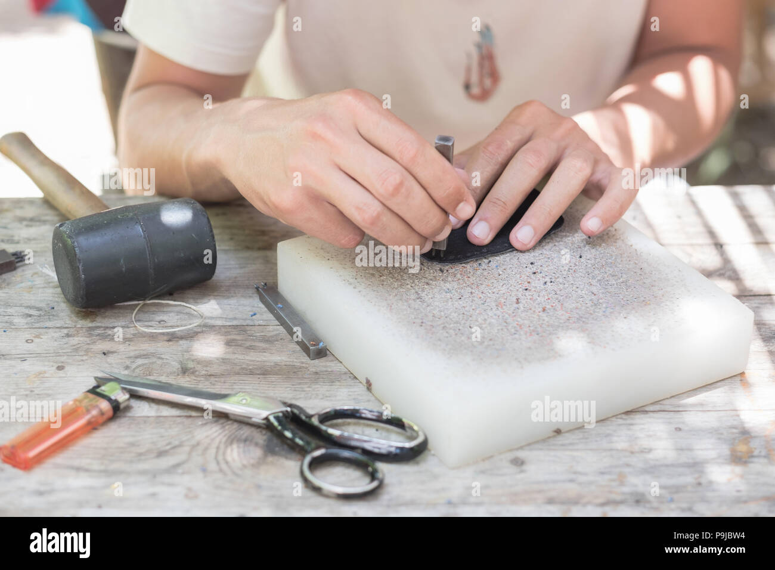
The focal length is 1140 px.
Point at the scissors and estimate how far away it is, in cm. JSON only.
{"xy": [297, 428], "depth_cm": 63.5}
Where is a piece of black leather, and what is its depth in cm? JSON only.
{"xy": [493, 247], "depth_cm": 75.5}
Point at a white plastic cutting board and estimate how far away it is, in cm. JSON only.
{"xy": [521, 333], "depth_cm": 66.8}
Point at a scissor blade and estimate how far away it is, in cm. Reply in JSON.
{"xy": [198, 397], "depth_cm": 65.1}
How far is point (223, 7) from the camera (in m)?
0.931
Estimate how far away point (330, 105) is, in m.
0.706
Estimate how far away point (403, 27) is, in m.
1.048
